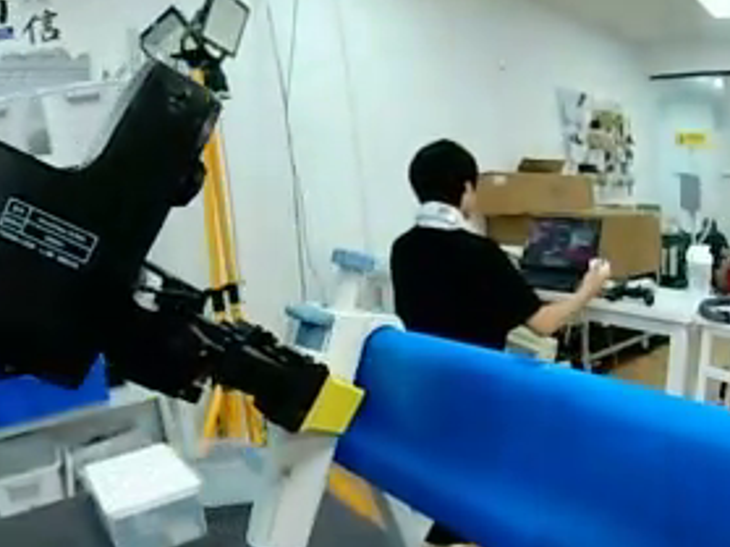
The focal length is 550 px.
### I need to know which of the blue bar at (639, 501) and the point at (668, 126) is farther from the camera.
The point at (668, 126) is the farther one.

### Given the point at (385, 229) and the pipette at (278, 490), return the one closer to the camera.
The pipette at (278, 490) is closest.

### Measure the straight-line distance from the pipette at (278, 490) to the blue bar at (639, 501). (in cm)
Around 15.7 cm, point to point.

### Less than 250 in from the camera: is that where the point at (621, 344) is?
yes

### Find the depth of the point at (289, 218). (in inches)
It's 104.7 in away.

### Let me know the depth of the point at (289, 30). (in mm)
2630 mm.

